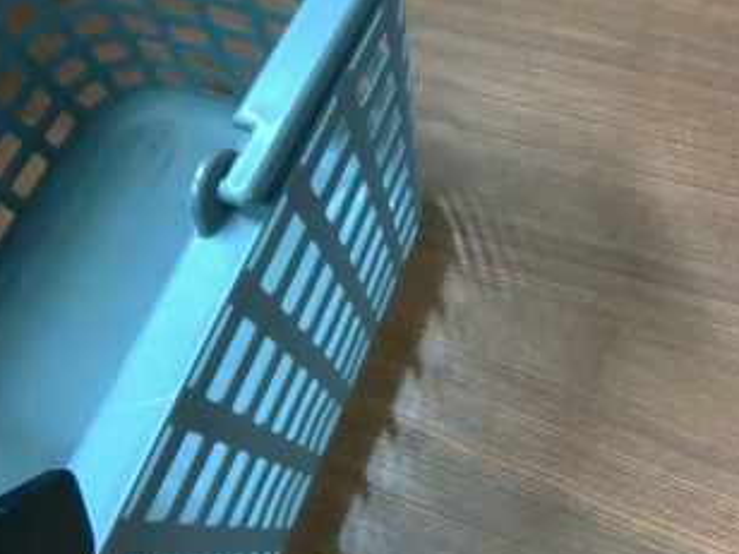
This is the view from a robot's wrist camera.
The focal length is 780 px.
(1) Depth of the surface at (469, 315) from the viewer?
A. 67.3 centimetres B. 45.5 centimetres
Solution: B
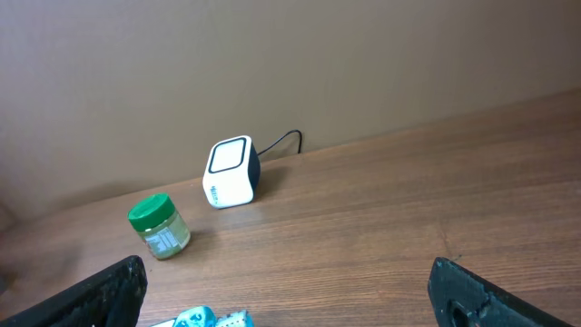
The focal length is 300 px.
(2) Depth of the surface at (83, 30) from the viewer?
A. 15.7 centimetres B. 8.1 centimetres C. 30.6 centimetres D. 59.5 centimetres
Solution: D
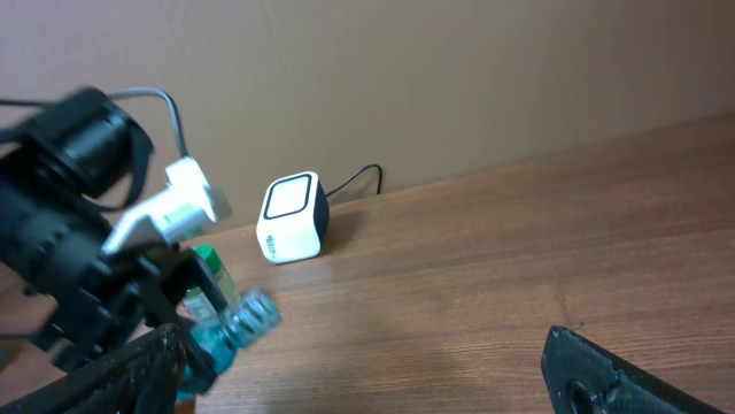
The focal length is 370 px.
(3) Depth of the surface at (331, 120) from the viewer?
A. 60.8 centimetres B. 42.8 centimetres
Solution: A
